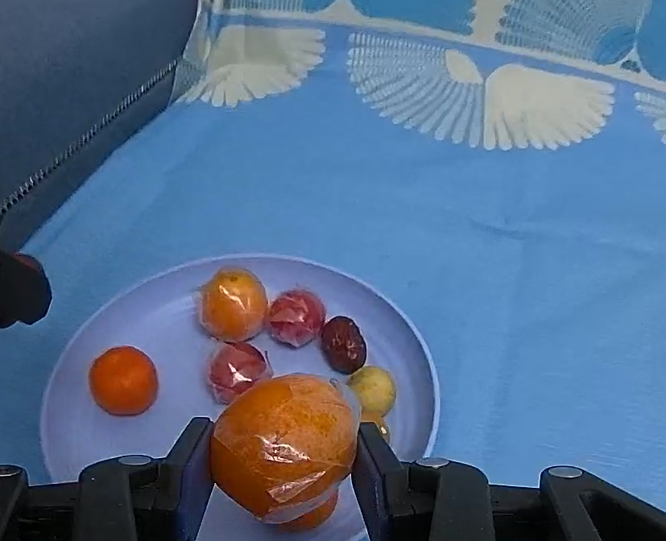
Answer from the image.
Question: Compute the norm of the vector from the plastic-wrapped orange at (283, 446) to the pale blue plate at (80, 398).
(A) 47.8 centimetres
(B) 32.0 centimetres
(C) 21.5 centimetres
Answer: C

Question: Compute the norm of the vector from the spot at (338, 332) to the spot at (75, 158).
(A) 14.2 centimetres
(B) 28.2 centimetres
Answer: B

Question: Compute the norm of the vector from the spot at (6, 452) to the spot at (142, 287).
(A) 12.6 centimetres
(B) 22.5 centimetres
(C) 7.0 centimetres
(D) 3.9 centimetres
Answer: A

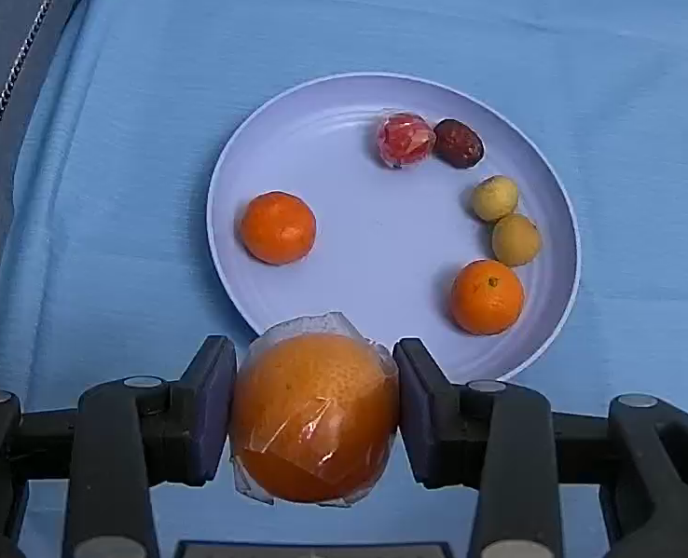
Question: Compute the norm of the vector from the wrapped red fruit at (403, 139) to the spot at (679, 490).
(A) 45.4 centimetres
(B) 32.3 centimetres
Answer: B

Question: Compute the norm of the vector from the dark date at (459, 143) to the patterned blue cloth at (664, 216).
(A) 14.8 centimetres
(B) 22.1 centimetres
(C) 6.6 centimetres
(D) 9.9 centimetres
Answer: A

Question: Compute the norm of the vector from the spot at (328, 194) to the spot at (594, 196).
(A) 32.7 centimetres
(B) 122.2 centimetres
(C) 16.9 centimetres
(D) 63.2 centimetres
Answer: C

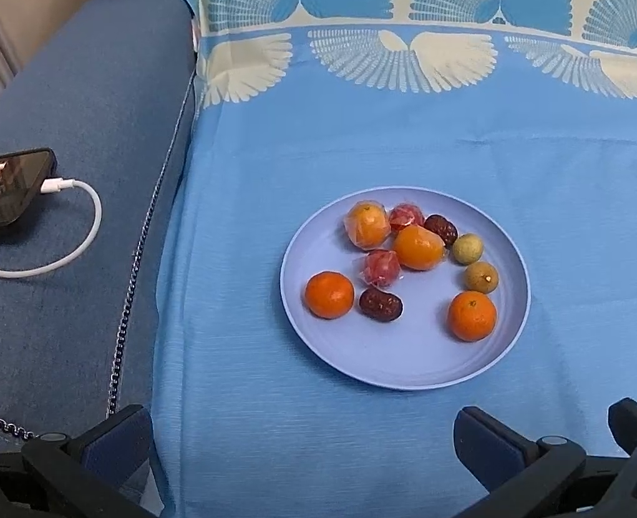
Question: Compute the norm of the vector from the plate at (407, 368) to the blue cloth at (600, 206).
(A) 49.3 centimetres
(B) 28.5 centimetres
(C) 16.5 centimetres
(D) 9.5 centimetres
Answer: B

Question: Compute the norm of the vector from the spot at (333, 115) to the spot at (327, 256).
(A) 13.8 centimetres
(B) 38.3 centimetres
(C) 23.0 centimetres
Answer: C

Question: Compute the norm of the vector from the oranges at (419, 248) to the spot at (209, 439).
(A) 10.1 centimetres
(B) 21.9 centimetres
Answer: B

